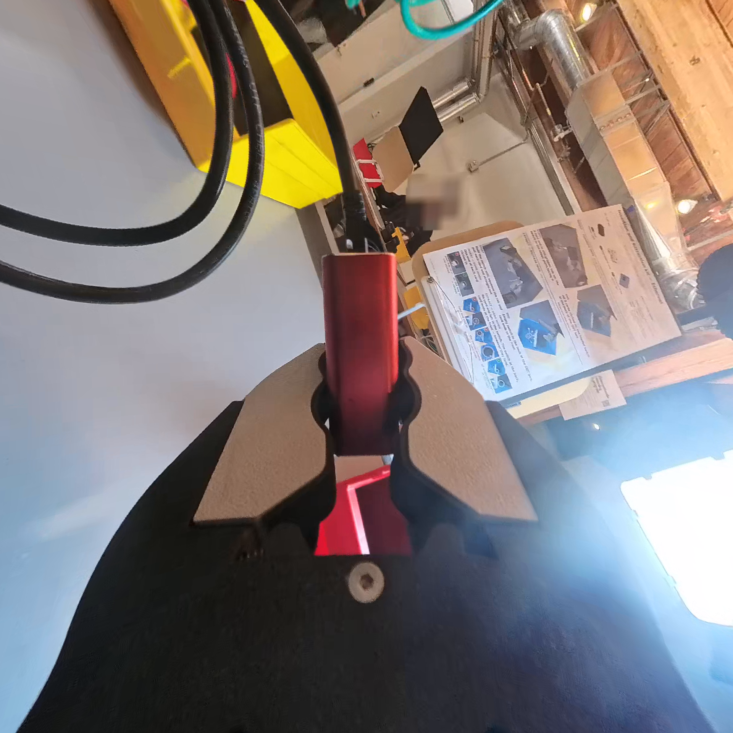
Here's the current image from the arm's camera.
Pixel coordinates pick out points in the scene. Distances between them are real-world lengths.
Tell me how far it is between pixel (21, 576) and pixel (104, 100).
Answer:
0.282 m.
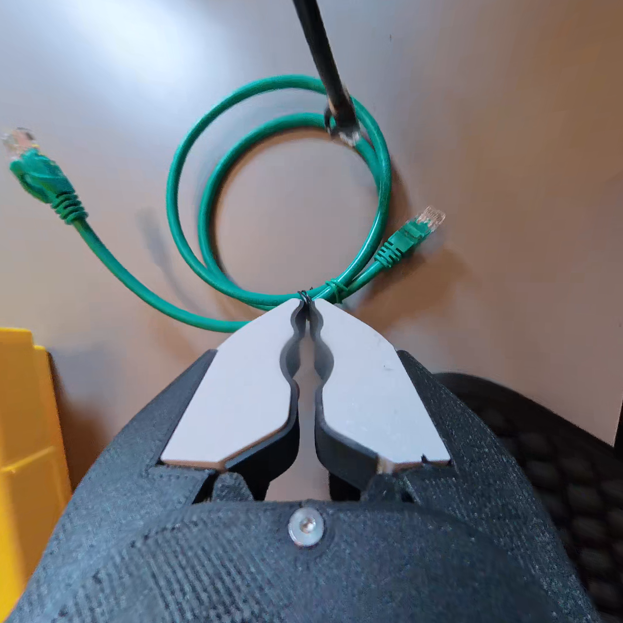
Tell me how far it is between pixel (565, 511) and pixel (241, 313).
Answer:
0.193 m.
